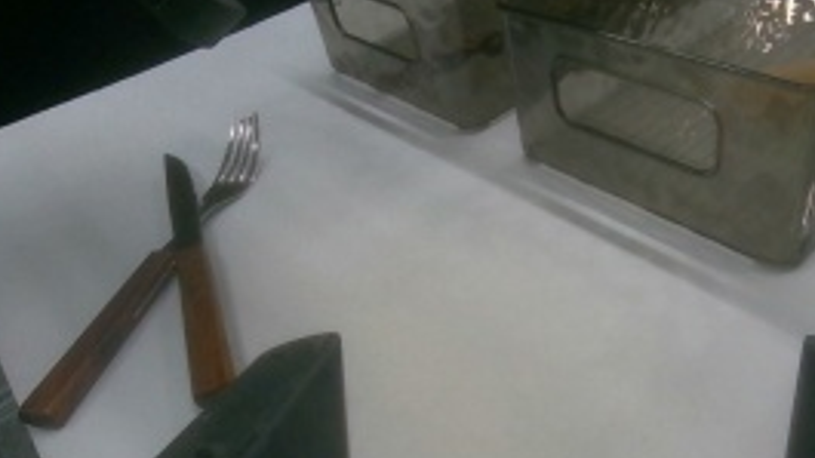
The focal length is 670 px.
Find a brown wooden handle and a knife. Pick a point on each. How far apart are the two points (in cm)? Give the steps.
Brown wooden handle: pixel (56, 398), depth ≈ 25.4 cm
Knife: pixel (201, 308), depth ≈ 27.7 cm
Gap in the image plane ≈ 5.7 cm
Depth gap = 27.7 − 25.4 = 2.3 cm
Distance = √(gap in the image plane² + depth gap²) = √(5.7² + 2.3²) = 6.1 cm
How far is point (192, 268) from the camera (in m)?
0.296
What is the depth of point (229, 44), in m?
0.498
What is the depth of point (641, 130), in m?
0.263
